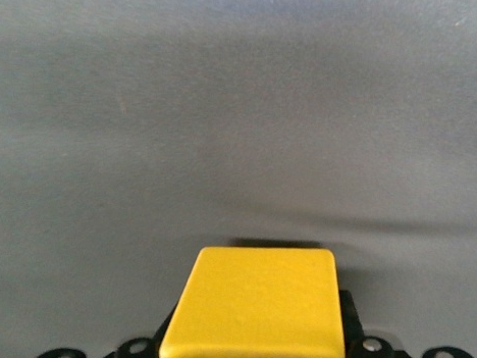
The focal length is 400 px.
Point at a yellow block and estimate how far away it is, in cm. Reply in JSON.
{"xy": [253, 349], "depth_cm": 10.8}
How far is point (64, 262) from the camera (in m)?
0.170
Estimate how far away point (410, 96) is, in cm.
13.3
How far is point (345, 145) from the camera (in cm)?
14.1
